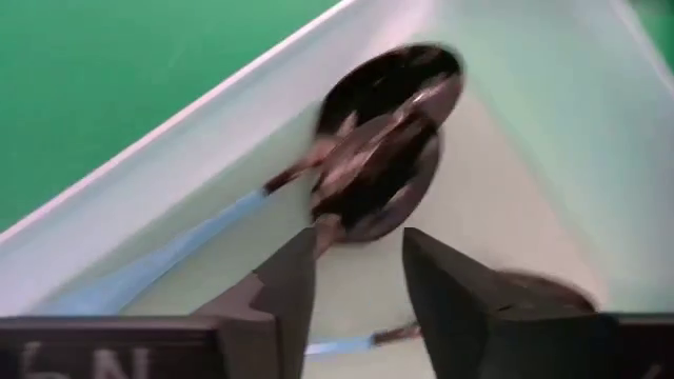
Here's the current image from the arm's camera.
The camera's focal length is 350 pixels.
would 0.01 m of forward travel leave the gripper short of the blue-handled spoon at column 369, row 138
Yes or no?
Yes.

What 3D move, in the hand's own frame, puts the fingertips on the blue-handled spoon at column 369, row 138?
Right 0.001 m; up 0.029 m; forward 0.025 m.

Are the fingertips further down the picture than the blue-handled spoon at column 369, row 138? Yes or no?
Yes.

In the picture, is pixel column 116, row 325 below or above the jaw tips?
Below.

